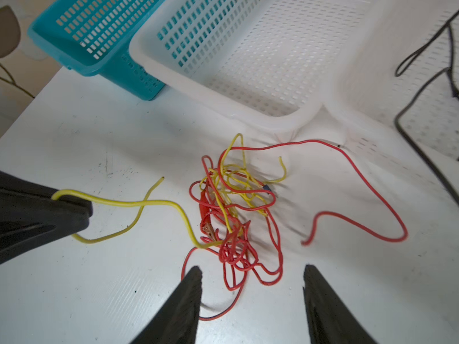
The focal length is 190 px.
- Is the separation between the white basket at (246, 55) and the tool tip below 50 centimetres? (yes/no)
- yes
